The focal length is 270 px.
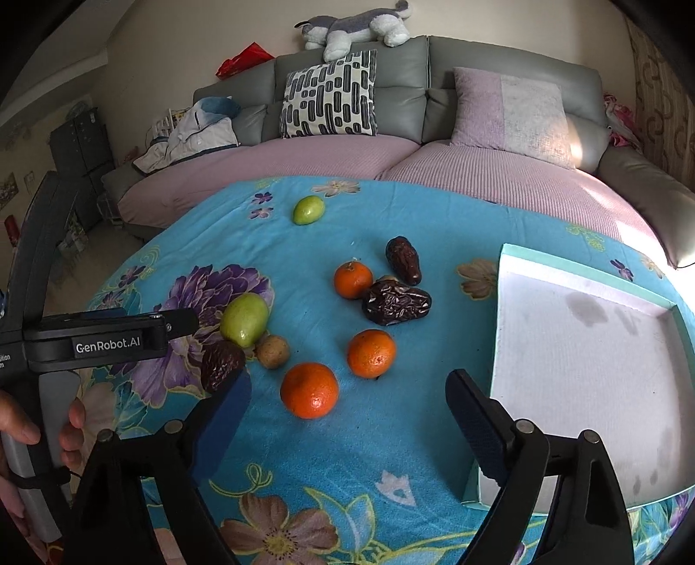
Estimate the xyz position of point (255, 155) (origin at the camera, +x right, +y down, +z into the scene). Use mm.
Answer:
(-303, -480, 762)

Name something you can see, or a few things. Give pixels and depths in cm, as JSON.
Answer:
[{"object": "blue floral cloth", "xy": [391, 435], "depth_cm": 15.3}, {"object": "smaller green fruit", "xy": [309, 210], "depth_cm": 35.1}]

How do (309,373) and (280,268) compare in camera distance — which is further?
(280,268)

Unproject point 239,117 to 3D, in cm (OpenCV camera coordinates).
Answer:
(-56.1, -95.5, 108.2)

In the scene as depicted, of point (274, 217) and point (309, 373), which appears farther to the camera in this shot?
point (274, 217)

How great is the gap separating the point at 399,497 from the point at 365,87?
3.540 ft

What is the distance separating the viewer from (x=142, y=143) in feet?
5.25

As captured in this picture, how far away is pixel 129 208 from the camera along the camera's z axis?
1.05 metres

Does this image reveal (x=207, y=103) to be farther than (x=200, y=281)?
Yes

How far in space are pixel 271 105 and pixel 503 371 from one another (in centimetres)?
144.7

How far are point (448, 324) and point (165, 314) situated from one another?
0.21 m

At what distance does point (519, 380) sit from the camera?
161 mm

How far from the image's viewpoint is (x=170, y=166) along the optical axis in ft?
3.57

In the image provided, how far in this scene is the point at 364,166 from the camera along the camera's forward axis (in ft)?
1.92

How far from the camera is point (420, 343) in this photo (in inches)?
7.93

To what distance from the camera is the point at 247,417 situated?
16.8cm

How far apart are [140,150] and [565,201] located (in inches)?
116.11

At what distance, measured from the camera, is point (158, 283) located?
0.29 metres
